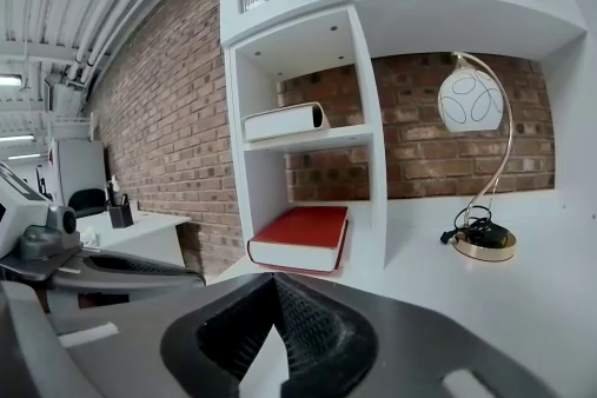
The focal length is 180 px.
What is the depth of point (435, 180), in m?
0.449
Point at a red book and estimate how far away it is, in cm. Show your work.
Location: (305, 233)
Endpoints: (251, 239), (343, 239)
Apparent size = 343 - 251 = 92 px
Real size ≈ 17.3 cm
Depth = focal length × real size / apparent size = 180 × 17.3 / 92 = 33.8 cm
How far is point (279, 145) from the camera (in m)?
0.341
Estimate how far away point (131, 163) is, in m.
1.255
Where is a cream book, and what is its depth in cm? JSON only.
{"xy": [286, 121], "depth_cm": 30.9}
